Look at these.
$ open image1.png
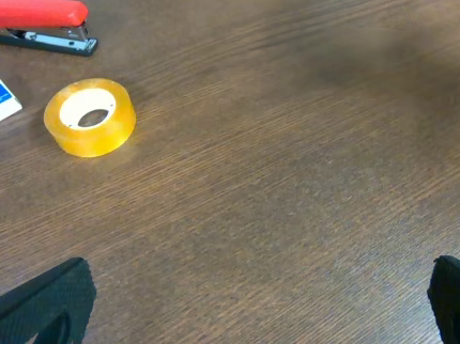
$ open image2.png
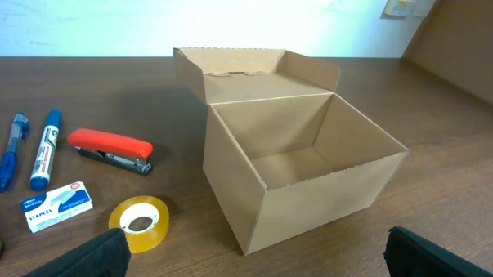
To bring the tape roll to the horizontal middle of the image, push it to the right.
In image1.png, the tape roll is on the left.
